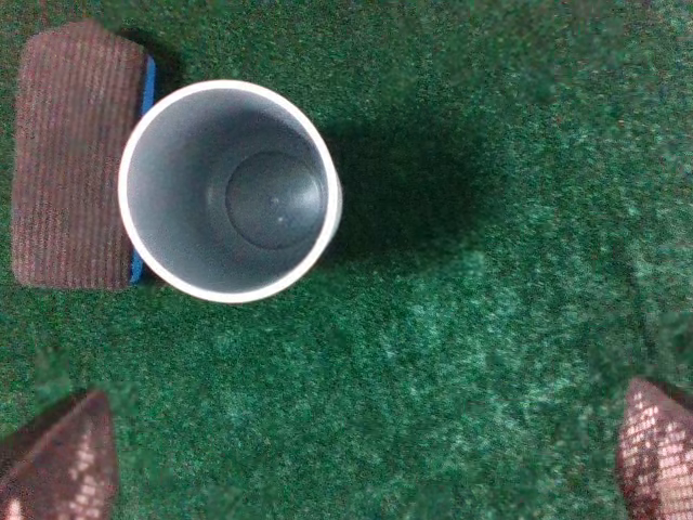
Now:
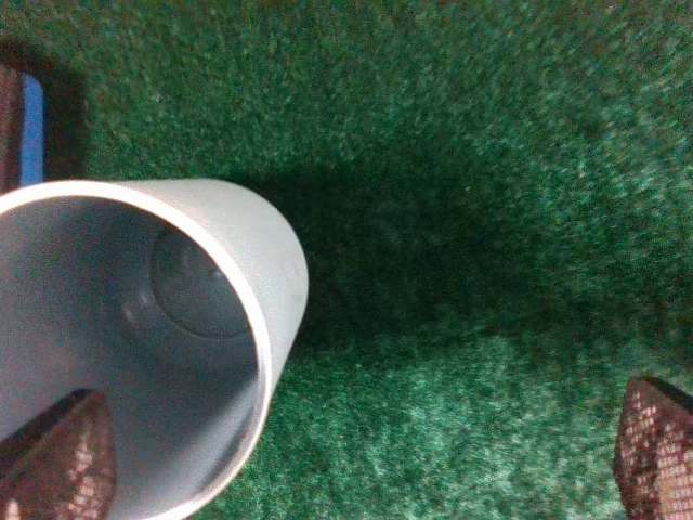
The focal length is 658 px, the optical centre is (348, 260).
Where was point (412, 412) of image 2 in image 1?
[414, 308]
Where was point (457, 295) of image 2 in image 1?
[448, 219]
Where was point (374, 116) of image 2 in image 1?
[390, 88]
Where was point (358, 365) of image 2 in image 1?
[375, 272]
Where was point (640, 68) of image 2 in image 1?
[577, 56]
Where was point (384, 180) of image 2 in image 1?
[396, 134]
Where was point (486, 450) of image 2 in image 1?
[468, 337]
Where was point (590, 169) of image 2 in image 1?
[542, 128]
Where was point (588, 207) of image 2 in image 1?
[541, 155]
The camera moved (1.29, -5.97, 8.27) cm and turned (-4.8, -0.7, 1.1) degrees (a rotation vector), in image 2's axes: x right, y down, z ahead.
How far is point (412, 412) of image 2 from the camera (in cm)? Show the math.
In image 1: (414, 308)
Lens distortion: small
With the camera's turn undone = (414, 308) rotated by (4.8, 0.7, -1.1) degrees = (422, 251)
Parallax in y = 251 - 412 = -161 px
Pixels from centre = 251 - 260 = -9 px
Depth = (focal length × move down - pixels from centre × move ahead) / parallax = (658 × (-5.97) - (-9) × 8.27) / (-161) = (-3928.26 - (-74.43)) / (-161) = -3853.83 / (-161) = 23.9 cm
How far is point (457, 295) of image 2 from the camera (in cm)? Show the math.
In image 1: (448, 219)
Lens distortion: small
With the camera's turn undone = (448, 219) rotated by (4.8, 0.7, -1.1) degrees = (456, 161)
Parallax in y = 161 - 295 = -134 px
Pixels from centre = 161 - 260 = -99 px
Depth = (focal length × move down - pixels from centre × move ahead) / parallax = (658 × (-5.97) - (-99) × 8.27) / (-134) = (-3928.26 - (-818.73)) / (-134) = -3109.53 / (-134) = 23.2 cm
